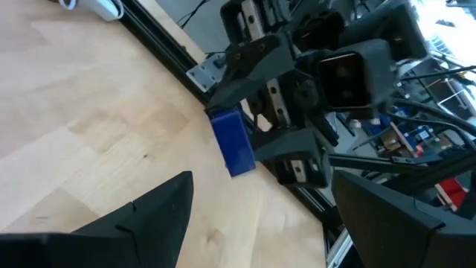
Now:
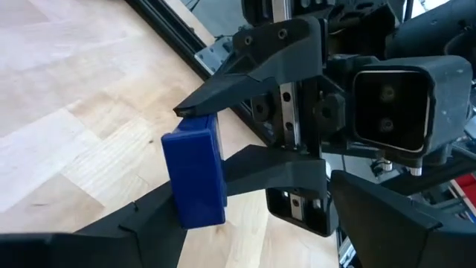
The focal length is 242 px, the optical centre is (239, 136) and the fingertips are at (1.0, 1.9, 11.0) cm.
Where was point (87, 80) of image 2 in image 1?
[85, 98]
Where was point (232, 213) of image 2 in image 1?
[222, 221]
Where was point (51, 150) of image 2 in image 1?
[52, 166]
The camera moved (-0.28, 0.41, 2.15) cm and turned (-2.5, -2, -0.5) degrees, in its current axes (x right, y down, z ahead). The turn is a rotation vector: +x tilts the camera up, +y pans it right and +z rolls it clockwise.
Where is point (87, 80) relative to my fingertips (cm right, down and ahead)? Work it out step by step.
In image 1: (85, 98)
Lens distortion: small
Corrected for the turn = (85, 98) rotated by (2.5, 2, 0.5) degrees = (96, 87)
Parallax in x = 96 - 87 = 9 px, too small to triangulate
Depth ~ 26.7 cm
Right of the camera ~ -17.0 cm
Down from the camera ~ -6.3 cm
From the fingertips = (right, down, depth) - fingertips = (-17.0, -6.3, 26.7) - (1.0, 1.9, 11.0) = (-18.0, -8.2, 15.7) cm
Between the fingers? no
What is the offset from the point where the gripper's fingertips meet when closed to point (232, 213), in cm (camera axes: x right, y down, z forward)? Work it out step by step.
In image 1: (222, 221)
Lens distortion: small
Corrected for the turn = (222, 221) rotated by (2.5, 2, 0.5) degrees = (230, 209)
Parallax in y = 209 - 213 = -4 px, too small to triangulate
Depth ~ 31.4 cm
Right of the camera = (x - centre x) * depth / focal length = (232 - 239) * 31.4 / 242 = -0.9 cm
Down from the camera = (y - centre y) * depth / focal length = (213 - 136) * 31.4 / 242 = 10.0 cm
From the fingertips = (right, down, depth) - fingertips = (-0.9, 10.0, 31.4) - (1.0, 1.9, 11.0) = (-1.9, 8.1, 20.4) cm
Between the fingers? no
